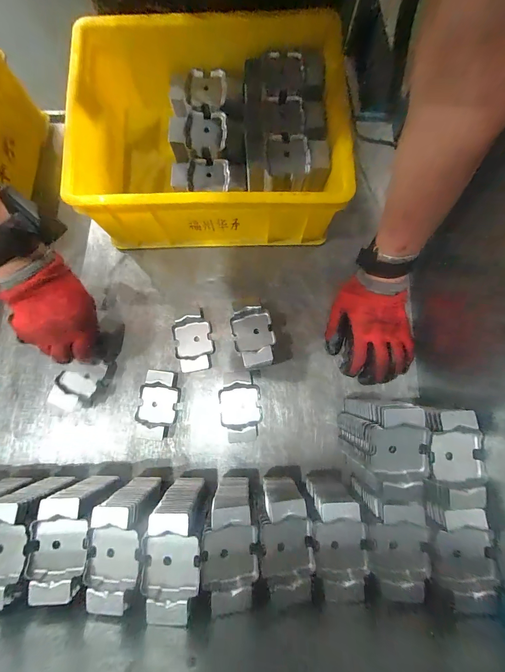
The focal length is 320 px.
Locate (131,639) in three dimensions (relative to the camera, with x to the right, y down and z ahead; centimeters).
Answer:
(-10.6, 26.6, 27.7)

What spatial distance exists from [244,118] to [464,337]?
398mm

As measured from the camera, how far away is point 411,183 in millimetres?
314

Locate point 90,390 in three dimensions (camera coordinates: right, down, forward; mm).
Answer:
(-214, 72, 417)

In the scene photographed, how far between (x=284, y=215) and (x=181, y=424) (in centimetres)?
30.9

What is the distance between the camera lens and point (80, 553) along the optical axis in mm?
311

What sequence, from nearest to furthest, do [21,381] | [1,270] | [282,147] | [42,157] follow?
[1,270], [282,147], [21,381], [42,157]

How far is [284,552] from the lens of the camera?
31.4cm

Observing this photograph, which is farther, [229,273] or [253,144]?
[229,273]

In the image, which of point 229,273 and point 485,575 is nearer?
point 485,575

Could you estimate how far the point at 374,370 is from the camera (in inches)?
16.24

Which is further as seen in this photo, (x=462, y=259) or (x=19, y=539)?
(x=462, y=259)

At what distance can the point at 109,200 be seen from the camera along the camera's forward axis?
1.136 feet

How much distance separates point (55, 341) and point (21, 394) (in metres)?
0.149

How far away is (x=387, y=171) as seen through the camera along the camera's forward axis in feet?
1.569

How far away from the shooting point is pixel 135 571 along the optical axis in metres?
0.299

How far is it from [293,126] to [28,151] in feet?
1.310

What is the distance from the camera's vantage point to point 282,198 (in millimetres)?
360

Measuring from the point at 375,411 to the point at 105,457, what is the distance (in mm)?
353

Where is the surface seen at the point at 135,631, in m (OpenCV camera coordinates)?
(-0.103, 0.260, 0.278)

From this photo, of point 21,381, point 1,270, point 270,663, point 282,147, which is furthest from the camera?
point 21,381

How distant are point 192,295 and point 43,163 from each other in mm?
330

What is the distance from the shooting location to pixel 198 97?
0.450 meters
